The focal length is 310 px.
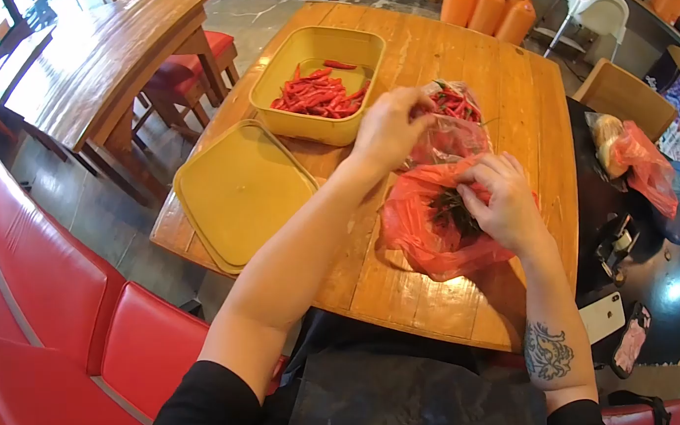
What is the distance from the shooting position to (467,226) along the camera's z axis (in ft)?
1.183

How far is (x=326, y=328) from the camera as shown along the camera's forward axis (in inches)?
22.70

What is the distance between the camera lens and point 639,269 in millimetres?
373

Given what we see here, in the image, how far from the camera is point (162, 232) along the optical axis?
0.386 metres

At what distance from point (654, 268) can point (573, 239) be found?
0.323 meters

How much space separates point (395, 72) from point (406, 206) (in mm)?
260

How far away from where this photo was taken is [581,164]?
52.4cm

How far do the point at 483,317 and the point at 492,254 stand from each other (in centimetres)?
7.8

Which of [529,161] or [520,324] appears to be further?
[529,161]

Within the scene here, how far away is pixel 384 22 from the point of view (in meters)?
0.530

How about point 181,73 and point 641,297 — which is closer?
point 641,297

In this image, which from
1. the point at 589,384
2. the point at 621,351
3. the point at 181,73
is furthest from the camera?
the point at 181,73

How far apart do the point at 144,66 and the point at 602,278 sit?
1.098 meters

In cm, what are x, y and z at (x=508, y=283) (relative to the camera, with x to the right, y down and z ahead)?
(20.9, 9.1, 33.3)

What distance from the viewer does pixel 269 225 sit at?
1.218 ft

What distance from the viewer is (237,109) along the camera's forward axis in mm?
457

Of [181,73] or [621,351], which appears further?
[181,73]

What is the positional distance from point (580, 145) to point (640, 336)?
1.520ft

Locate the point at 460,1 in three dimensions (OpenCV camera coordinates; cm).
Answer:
(69.6, -130.7, 142.9)

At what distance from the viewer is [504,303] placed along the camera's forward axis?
0.323 m

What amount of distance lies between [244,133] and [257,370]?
0.323 meters

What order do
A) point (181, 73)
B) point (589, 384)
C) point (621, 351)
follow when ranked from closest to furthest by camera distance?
point (589, 384), point (621, 351), point (181, 73)

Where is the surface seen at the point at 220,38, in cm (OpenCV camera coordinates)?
(-48.2, -66.0, 96.8)
